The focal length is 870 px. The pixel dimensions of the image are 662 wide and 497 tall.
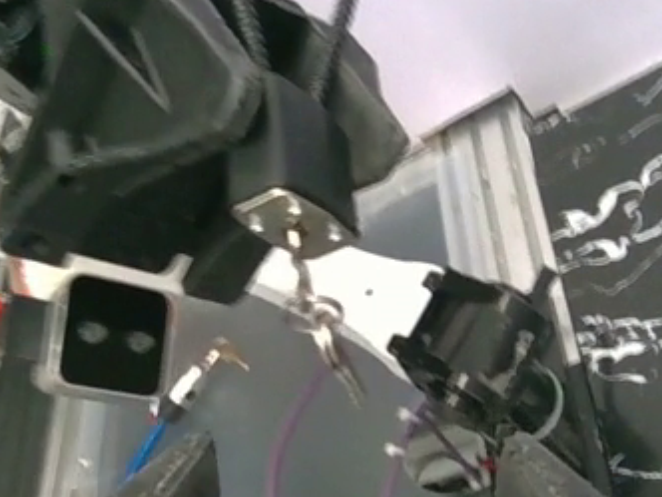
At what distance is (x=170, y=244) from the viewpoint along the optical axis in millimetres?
293

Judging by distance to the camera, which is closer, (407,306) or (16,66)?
(16,66)

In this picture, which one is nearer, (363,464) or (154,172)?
(154,172)

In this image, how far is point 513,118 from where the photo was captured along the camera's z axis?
788 mm

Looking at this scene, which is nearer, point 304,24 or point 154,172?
point 154,172

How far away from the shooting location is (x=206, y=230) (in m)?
0.29

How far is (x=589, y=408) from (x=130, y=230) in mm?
399

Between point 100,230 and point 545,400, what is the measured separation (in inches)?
14.69

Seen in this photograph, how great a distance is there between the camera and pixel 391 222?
0.81 meters

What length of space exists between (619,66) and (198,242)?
21.91 inches

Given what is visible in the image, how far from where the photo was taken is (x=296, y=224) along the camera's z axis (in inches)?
7.65

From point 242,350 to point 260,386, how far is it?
0.06 meters

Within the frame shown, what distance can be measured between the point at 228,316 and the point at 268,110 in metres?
0.70

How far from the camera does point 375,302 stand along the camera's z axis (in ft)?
1.75

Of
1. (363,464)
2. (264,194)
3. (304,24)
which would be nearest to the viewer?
(264,194)

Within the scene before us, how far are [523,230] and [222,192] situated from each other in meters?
0.47

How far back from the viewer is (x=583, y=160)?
71.0cm

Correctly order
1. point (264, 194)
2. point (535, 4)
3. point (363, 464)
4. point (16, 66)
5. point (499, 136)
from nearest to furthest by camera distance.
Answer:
1. point (264, 194)
2. point (16, 66)
3. point (363, 464)
4. point (535, 4)
5. point (499, 136)

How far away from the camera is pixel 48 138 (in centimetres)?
25.7

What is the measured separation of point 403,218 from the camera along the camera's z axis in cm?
80.5

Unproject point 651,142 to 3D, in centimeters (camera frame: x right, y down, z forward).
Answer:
(25.1, -8.2, 67.9)

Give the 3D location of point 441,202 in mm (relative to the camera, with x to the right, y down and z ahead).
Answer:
(100, -40, 786)

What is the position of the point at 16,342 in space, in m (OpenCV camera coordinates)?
(-0.112, 0.034, 0.310)
